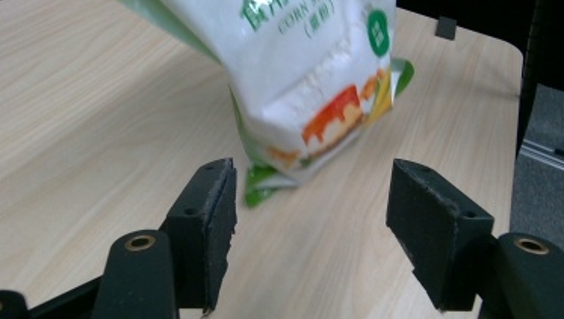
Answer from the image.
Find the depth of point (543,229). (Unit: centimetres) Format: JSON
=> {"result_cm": 92.1}
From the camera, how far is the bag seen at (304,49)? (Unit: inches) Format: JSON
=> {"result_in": 6.3}
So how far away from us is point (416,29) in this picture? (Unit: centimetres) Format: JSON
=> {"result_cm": 35.8}
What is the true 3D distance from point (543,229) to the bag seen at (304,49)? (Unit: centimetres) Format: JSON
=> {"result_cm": 108.8}
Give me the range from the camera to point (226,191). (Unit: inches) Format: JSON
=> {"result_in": 3.5}
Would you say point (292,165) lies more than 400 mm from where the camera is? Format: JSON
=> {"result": false}
